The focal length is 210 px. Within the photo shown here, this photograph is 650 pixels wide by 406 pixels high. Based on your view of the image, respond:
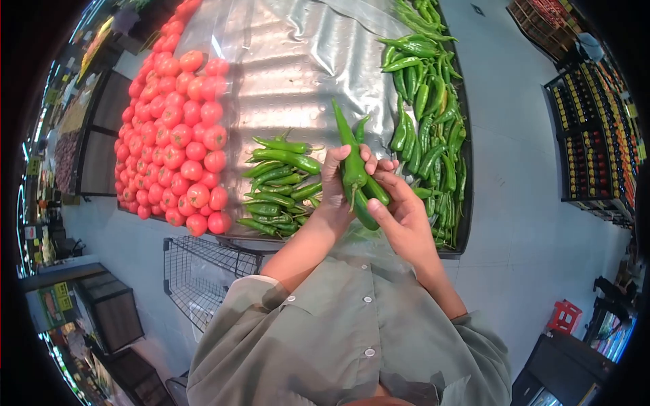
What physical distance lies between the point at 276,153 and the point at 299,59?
24.6 centimetres

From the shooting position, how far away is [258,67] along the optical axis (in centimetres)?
42.2

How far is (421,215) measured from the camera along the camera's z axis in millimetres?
274

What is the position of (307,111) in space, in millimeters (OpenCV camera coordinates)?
(-64, -247, 473)

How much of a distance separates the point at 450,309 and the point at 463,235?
12.37 inches

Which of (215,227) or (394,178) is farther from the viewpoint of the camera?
(215,227)

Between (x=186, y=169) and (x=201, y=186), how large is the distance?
6.9cm

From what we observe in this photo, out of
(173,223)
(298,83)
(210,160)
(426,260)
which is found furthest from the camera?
(173,223)

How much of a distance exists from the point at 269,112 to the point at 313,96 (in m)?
0.123

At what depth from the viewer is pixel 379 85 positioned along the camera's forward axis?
1.545ft

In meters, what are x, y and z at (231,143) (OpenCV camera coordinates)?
(-0.294, -0.198, 0.532)

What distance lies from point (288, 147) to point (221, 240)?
1181 millimetres

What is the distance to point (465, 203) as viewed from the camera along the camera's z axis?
0.556 m

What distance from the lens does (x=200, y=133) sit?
1.519 feet

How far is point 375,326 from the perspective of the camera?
235 millimetres

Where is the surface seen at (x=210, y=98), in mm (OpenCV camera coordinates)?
(-301, -280, 394)

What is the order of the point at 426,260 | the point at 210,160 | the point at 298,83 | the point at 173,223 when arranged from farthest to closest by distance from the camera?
the point at 173,223
the point at 210,160
the point at 298,83
the point at 426,260

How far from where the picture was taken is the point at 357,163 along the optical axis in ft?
0.918

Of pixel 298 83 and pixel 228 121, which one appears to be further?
pixel 228 121

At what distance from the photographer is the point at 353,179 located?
27.0 cm

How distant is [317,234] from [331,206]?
5.4 centimetres

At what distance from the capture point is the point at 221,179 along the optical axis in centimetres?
55.2

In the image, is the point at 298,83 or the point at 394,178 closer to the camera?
the point at 394,178
